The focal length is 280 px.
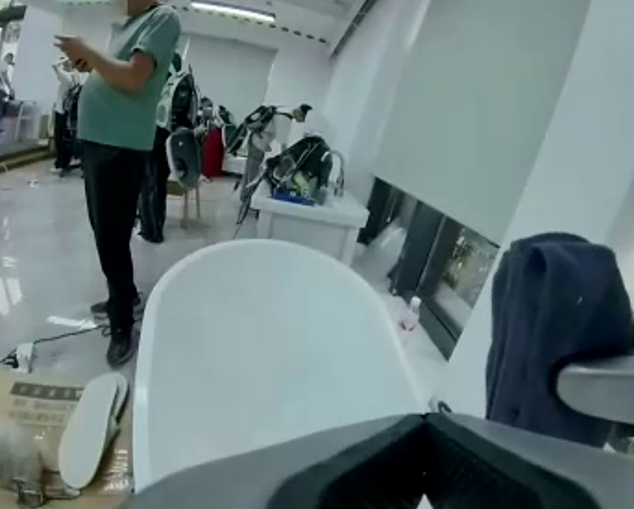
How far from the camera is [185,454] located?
602 millimetres

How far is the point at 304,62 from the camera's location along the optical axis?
400.9 cm

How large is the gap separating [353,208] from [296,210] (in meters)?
0.292

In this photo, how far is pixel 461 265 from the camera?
3.985 feet

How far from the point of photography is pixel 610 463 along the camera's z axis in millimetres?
32

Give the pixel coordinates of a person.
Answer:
(122, 89)

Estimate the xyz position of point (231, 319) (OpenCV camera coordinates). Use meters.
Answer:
(-0.292, 0.211, 0.977)

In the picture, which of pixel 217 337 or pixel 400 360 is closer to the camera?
pixel 400 360

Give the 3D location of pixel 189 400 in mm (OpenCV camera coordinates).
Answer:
(-359, 366, 712)

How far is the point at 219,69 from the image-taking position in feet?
13.941

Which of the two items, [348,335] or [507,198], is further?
[348,335]

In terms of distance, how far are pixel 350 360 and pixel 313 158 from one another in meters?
1.147

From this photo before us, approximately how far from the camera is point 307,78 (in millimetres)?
4068

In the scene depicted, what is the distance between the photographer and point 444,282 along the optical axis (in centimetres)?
127.0

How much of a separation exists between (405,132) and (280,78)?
355.4 cm

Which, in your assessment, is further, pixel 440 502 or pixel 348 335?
pixel 348 335

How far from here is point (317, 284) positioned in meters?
1.079

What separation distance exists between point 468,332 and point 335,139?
6.803 feet
